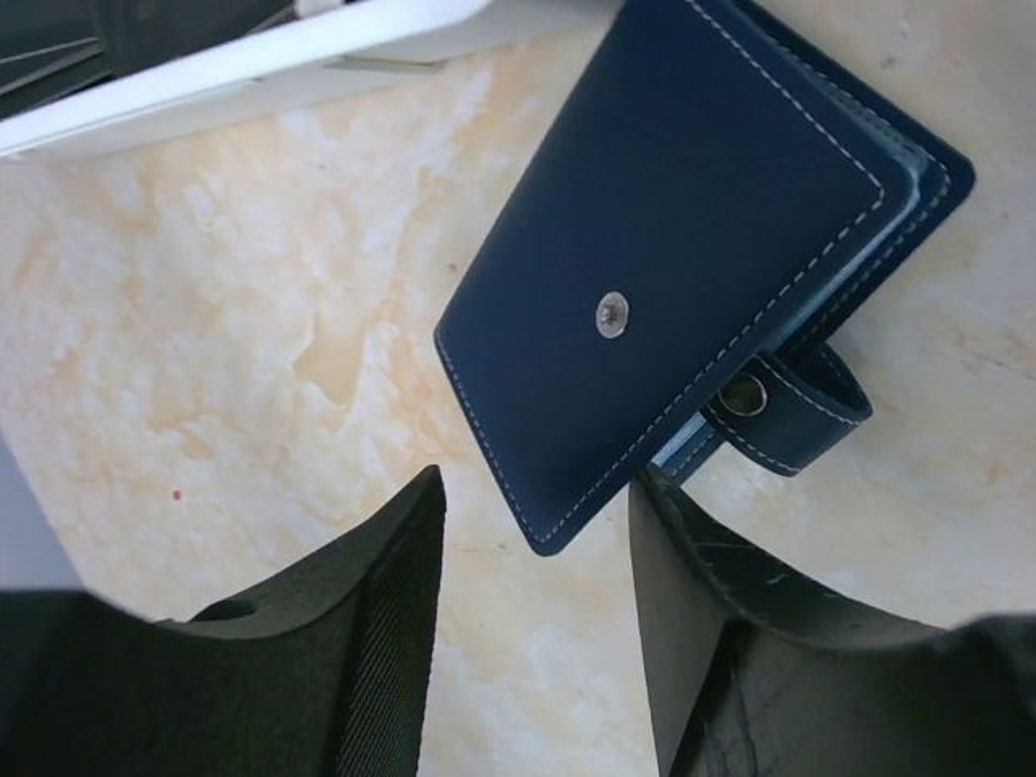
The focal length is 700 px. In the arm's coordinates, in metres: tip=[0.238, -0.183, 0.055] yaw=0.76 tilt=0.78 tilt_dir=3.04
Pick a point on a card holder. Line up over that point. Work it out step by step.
Card holder: pixel (732, 193)
Where the gripper would land: (543, 477)
Gap right in the image ≈ 0.034 m
Gap up in the image ≈ 0.059 m
Image right, in the arm's axes = (cos(yaw), sin(yaw)) = (cos(0.76), sin(0.76)) = (0.725, 0.689)
Image up, in the arm's axes = (-sin(yaw), cos(yaw)) = (-0.689, 0.725)
Move = gap right · image right + gap up · image up = 0.034 · (0.725, 0.689) + 0.059 · (-0.689, 0.725) = (-0.016, 0.066) m
Goal = tip + move = (0.238, -0.183) + (-0.016, 0.066) = (0.222, -0.117) m
Length of the move = √((-0.016)² + 0.066²) = 0.068 m
Already lined up (within 0.02 m)? 0.068 ≥ 0.02, so no
